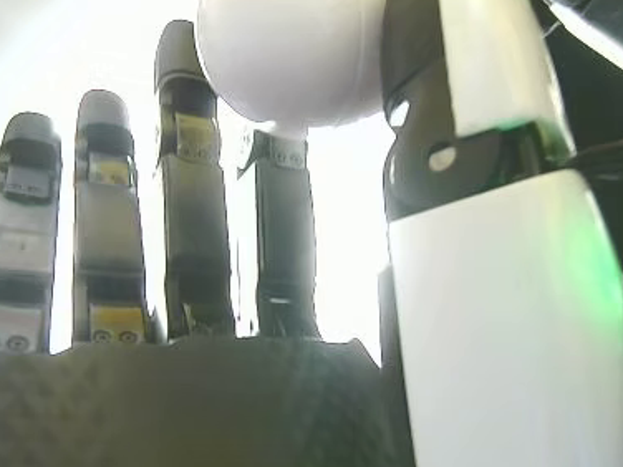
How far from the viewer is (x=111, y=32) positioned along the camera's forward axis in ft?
1.115

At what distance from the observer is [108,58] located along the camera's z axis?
1.118 ft

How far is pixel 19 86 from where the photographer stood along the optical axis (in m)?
0.325

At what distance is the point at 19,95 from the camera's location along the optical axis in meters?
0.325

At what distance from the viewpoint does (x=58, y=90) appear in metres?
0.333
